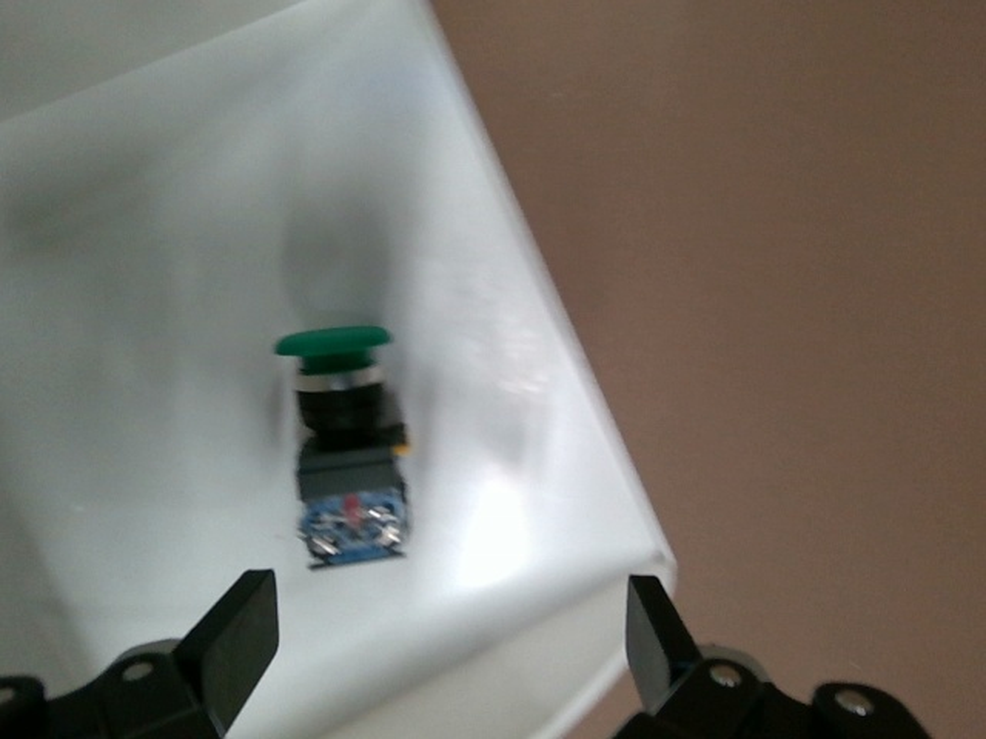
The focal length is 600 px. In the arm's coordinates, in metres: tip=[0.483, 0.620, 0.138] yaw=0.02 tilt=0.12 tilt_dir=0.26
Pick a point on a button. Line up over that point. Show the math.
Button: at (342, 448)
Spot straight below the gripper: (444, 496)
Gap right in the picture: about -0.035 m
Gap up in the picture: about 0.031 m
Picture right, in the arm's axes = (cos(yaw), sin(yaw)) = (cos(0.02), sin(0.02)) = (1.000, 0.020)
Picture up, in the arm's axes = (-sin(yaw), cos(yaw)) = (-0.020, 1.000)
Move = gap right * picture right + gap up * picture up = -0.035 * (1.000, 0.020) + 0.031 * (-0.020, 1.000) = (-0.036, 0.030) m
Goal = tip + move = (0.483, 0.620) + (-0.036, 0.030) = (0.447, 0.650) m
Distance to move = sqrt((-0.036)^2 + 0.030^2) = 0.047 m
Lined up before moving (within 0.02 m)? 0.047 >= 0.02, so no
